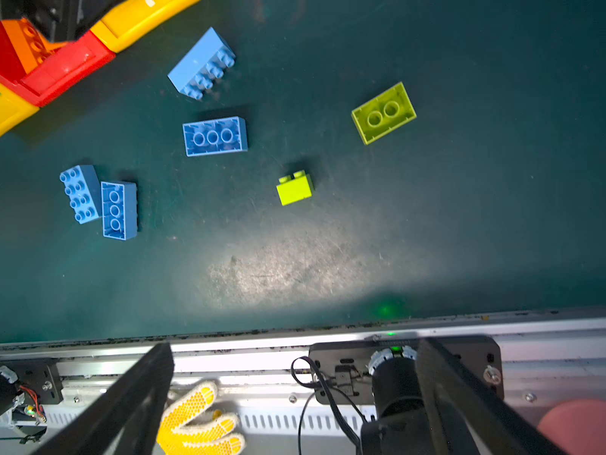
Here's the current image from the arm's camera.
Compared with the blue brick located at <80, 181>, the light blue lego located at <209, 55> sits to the right in the photo.
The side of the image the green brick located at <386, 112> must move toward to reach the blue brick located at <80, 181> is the left.
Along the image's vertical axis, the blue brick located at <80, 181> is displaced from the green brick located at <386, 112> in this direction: down.
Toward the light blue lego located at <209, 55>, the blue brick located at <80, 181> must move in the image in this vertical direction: up.
